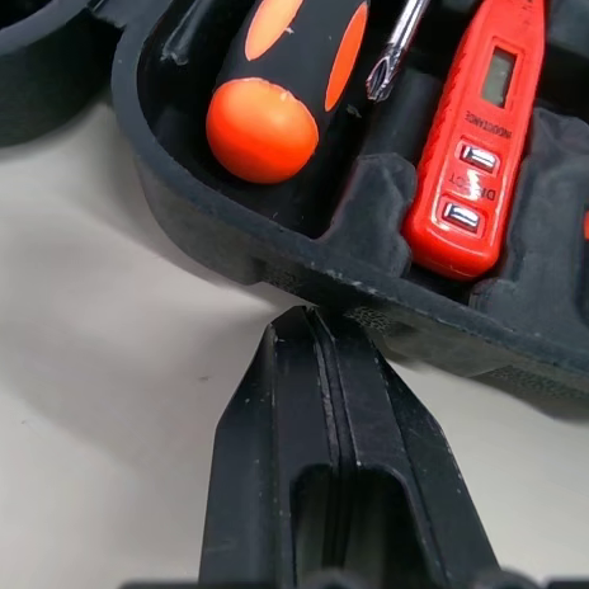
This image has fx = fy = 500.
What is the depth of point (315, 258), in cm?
7.6
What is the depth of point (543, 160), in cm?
9.8
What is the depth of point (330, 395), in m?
0.067
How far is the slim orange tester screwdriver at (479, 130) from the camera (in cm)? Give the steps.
Actual size ≈ 1.8 cm
Endpoints: (436, 120), (525, 142)
Apparent size = √((525 − 436)² + (142 − 120)²) = 92 px
Distance from the camera = focal length × actual size ÷ apparent size = 500 × 1.8 ÷ 92 = 9.8 cm
